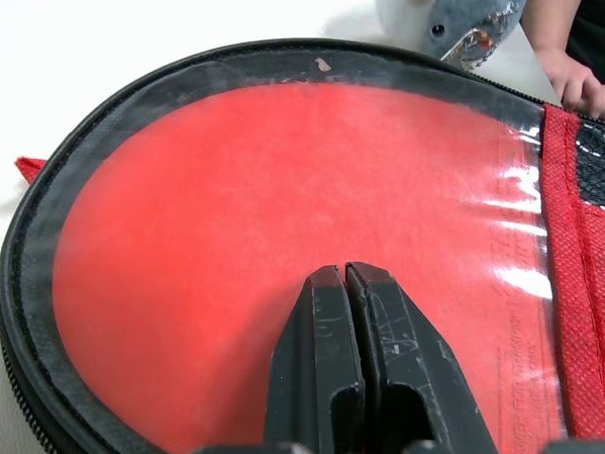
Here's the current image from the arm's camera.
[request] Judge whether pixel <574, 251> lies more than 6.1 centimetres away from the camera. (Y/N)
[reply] Y.
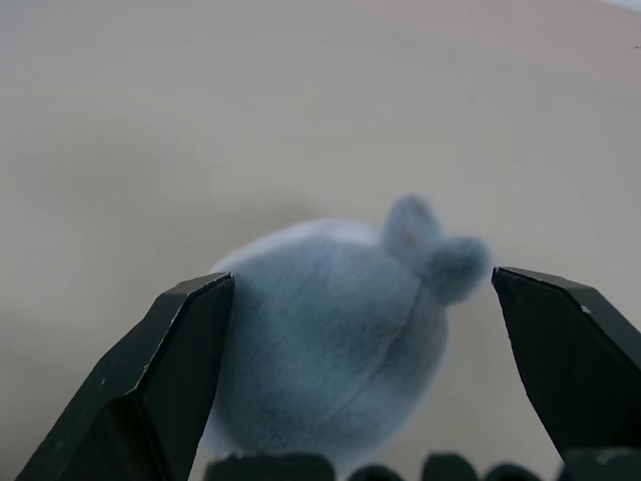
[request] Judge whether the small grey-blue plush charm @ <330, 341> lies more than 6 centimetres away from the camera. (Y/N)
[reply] Y.
